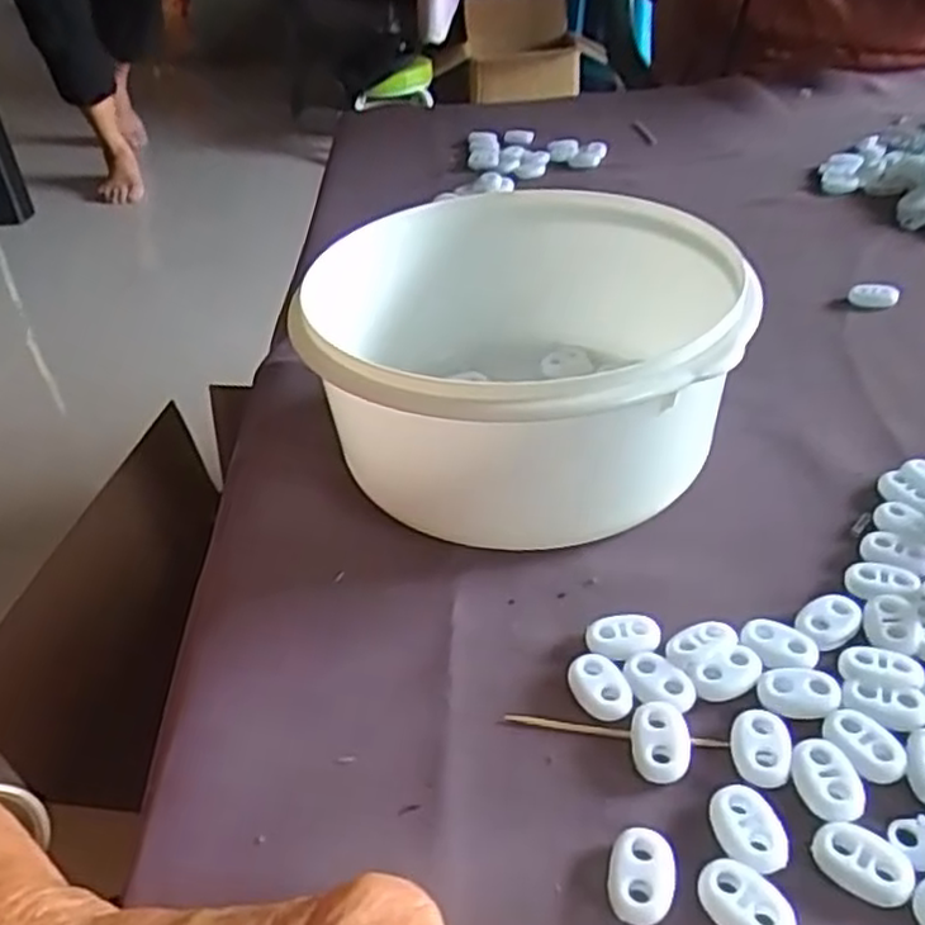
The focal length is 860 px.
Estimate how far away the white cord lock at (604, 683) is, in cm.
25.6
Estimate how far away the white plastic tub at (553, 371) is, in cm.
33.6
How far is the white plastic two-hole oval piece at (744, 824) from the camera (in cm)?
21.6
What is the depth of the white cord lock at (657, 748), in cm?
23.8
